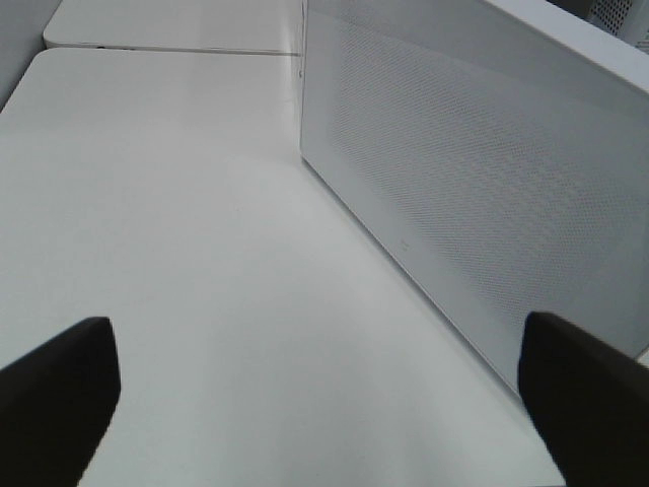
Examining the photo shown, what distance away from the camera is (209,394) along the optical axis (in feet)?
1.20

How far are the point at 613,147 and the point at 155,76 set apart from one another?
54.0cm

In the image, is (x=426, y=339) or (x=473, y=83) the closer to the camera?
(x=473, y=83)

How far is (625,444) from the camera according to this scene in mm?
85

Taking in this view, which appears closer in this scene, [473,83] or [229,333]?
[473,83]

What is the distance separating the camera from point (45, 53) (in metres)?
0.65

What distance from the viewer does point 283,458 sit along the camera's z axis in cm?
33.9

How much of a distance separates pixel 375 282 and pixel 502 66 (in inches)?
8.59

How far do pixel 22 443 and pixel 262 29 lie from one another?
2.336 feet

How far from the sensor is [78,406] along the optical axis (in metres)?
0.10

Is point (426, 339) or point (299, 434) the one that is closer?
point (299, 434)

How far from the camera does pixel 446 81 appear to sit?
319 mm

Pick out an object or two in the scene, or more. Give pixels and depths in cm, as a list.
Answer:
- white table (192, 213): 48.1 cm

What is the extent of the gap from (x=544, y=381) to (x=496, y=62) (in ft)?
0.71

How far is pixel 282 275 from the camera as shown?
0.44m

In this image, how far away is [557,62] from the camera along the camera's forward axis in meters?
0.25

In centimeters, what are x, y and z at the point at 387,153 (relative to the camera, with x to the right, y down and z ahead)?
(5.2, -5.4, 40.2)

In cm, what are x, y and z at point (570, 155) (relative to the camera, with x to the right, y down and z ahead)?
(12.9, -3.4, 26.3)
